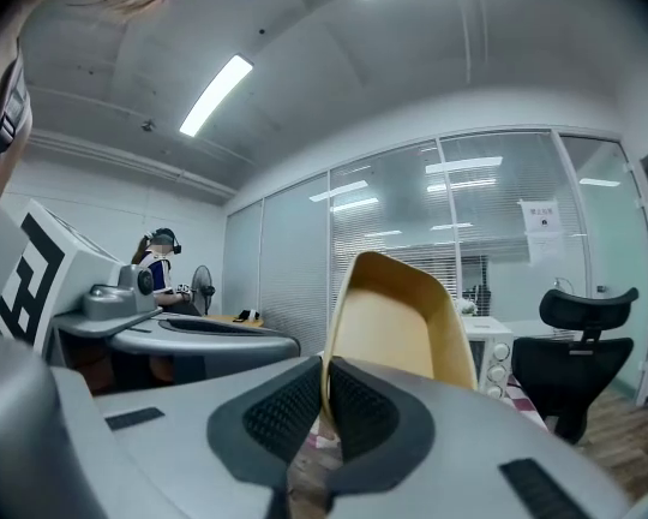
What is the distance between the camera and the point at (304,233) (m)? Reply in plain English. Approximately 1.92 m.
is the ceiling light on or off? the ceiling light is on.
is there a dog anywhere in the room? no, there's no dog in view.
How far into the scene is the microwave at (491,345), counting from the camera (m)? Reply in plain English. Somewhere near 0.33 m.
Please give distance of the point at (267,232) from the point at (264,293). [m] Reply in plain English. Looks like 0.79 m.
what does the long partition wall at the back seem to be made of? it seems to be made of glass panels.
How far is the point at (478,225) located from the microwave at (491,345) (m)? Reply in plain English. Around 1.04 m.
